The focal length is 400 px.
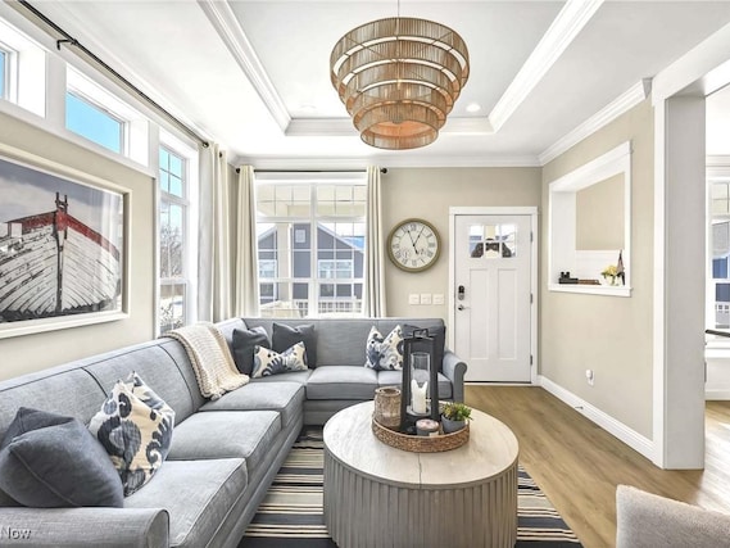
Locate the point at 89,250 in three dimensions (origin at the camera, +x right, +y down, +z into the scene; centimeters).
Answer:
(-159, -13, 231)

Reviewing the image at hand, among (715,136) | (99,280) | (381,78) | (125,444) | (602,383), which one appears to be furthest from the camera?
(715,136)

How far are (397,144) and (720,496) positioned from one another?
9.08 ft

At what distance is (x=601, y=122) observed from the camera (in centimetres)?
336

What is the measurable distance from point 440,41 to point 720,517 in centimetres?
179

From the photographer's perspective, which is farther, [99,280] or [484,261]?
[484,261]

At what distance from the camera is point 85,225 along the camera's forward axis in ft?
7.47

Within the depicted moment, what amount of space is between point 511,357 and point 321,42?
12.5 feet

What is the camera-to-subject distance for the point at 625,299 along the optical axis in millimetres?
3057

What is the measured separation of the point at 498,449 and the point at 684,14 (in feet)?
7.96

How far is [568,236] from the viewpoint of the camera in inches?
173

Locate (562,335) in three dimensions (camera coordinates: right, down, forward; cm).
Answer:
(206, 64, 410)

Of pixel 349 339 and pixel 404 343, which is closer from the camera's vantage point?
pixel 404 343

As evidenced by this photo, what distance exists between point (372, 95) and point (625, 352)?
8.90 ft

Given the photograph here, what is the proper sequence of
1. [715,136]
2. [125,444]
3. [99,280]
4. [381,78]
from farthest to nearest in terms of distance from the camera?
[715,136] → [99,280] → [381,78] → [125,444]

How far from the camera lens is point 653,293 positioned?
2720 mm

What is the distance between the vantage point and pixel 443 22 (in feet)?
8.01

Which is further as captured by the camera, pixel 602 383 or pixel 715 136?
pixel 715 136

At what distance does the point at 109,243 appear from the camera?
2487 mm

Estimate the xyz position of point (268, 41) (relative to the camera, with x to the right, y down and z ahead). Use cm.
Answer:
(-64, -155, 265)

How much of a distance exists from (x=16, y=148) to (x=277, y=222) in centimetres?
307

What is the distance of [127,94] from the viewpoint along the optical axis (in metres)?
2.67

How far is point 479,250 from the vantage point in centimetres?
468
